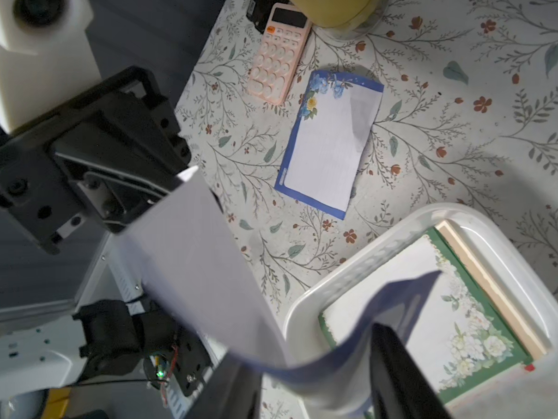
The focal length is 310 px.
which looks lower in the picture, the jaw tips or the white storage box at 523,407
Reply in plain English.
In the picture, the white storage box at 523,407 appears lower than the jaw tips.

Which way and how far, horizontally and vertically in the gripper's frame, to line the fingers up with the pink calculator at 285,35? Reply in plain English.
Go 0.057 meters left and 0.042 meters up.

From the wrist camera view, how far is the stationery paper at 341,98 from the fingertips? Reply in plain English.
Roughly 0.333 meters.

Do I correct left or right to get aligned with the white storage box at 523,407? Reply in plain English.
Right!

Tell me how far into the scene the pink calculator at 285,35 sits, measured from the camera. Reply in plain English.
Looks like 0.474 meters.

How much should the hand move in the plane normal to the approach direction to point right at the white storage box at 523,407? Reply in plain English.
It's 0.162 meters right and 0.185 meters down.

